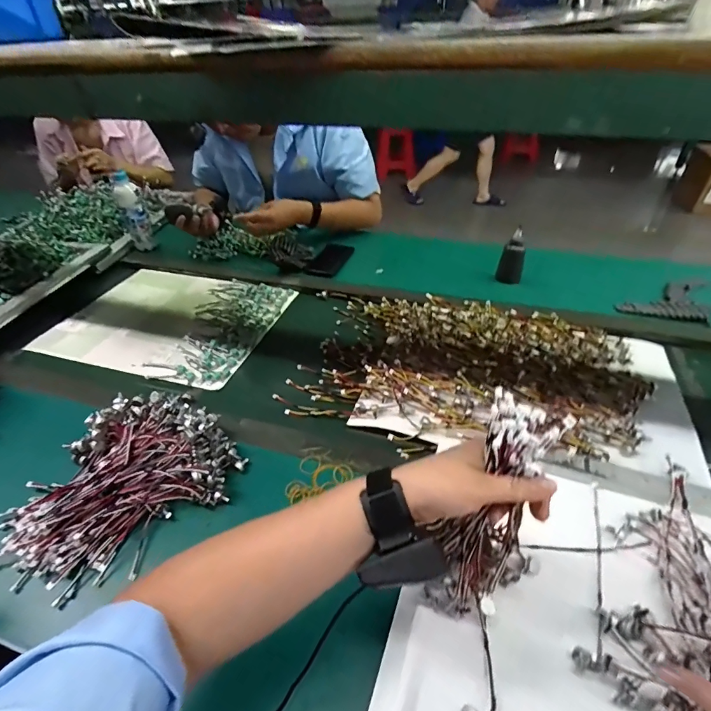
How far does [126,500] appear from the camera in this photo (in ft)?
1.66

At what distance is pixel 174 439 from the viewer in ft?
1.80

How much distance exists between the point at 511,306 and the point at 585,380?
0.777 ft

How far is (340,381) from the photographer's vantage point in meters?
0.72

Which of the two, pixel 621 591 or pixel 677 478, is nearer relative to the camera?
pixel 621 591

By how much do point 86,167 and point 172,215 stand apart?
636 mm

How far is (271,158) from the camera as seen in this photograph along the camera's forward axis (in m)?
1.10

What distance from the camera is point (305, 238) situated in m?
1.16

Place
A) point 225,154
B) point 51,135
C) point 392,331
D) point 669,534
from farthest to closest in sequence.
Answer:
point 51,135
point 225,154
point 392,331
point 669,534

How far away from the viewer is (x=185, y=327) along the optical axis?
2.884ft

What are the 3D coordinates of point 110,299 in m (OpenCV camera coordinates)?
(-0.547, -0.126, 0.909)

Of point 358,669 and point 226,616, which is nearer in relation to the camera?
point 226,616

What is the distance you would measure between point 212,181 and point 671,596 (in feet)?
4.42

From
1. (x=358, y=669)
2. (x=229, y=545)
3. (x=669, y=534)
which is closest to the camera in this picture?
(x=229, y=545)

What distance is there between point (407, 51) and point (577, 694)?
57.0cm

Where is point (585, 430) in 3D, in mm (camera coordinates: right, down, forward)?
(330, 108, 585)

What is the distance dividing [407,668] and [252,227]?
92.7 centimetres

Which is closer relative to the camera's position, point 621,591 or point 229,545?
point 229,545

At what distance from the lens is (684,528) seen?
0.47 metres

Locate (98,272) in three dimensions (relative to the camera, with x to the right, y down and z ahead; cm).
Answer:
(-63.2, -20.5, 100.4)

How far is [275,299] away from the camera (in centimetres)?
92.9

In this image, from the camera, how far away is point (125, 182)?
3.312 ft

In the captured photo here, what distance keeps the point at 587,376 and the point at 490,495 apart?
0.44m
